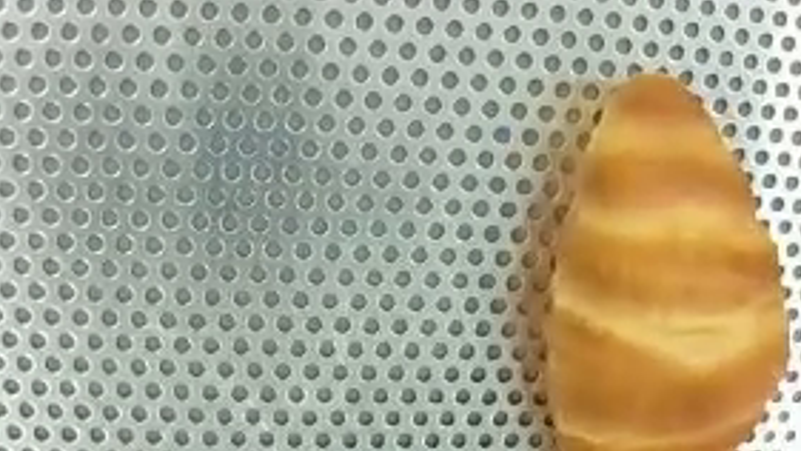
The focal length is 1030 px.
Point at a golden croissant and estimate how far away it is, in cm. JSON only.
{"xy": [665, 329], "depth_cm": 25.5}
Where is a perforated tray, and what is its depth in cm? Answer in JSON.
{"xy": [89, 135], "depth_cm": 26.0}
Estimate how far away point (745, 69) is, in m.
0.292
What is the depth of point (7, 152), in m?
0.256
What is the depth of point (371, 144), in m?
0.275
